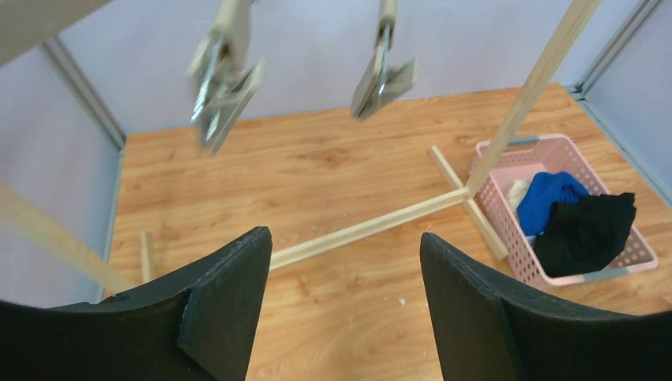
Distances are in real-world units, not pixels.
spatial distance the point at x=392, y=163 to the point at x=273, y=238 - 29.9 centimetres
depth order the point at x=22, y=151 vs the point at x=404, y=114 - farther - the point at x=404, y=114
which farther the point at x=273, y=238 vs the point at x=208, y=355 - the point at x=273, y=238
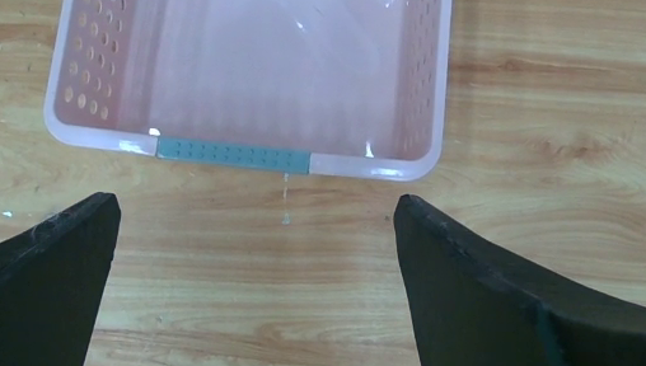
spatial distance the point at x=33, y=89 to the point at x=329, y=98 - 20.7 centimetres
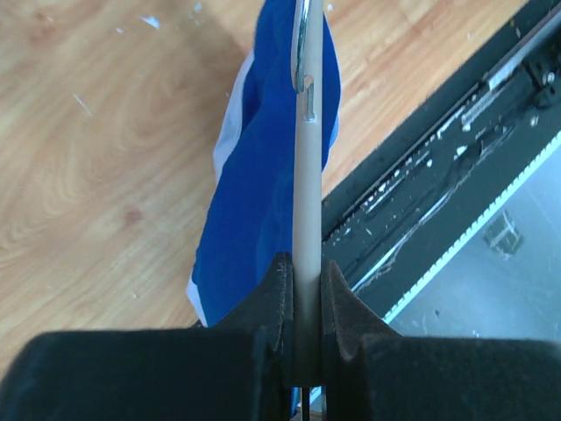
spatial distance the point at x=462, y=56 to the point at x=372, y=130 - 13.7 centimetres
